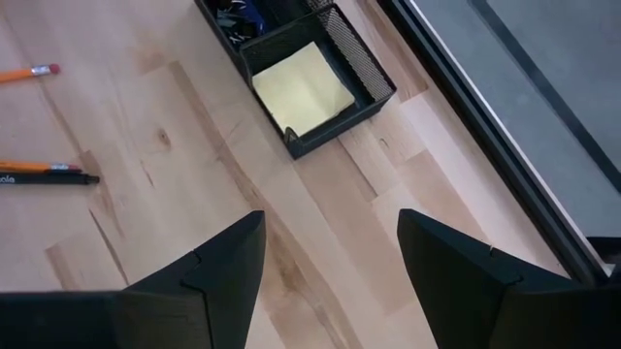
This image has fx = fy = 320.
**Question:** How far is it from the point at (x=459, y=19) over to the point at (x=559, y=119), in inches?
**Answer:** 23.9 inches

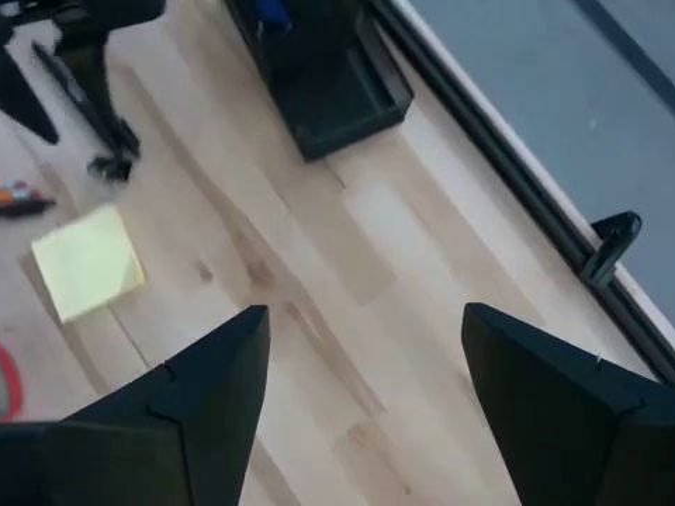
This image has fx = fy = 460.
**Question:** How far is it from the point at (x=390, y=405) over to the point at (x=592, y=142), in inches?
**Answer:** 51.0 inches

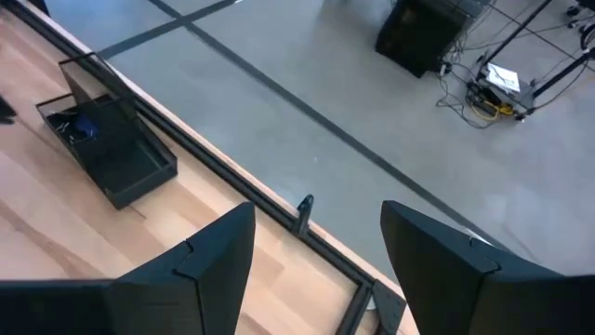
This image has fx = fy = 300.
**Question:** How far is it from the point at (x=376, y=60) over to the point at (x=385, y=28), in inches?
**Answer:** 9.4 inches

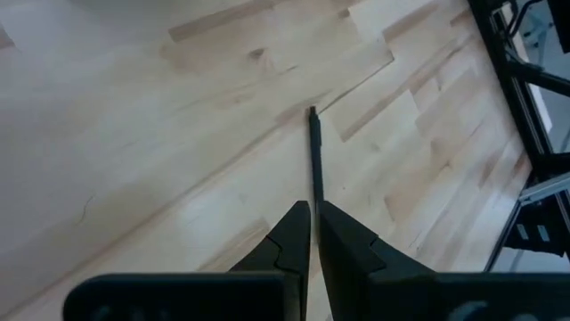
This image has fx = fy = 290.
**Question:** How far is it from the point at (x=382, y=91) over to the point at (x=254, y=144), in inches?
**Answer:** 8.4 inches

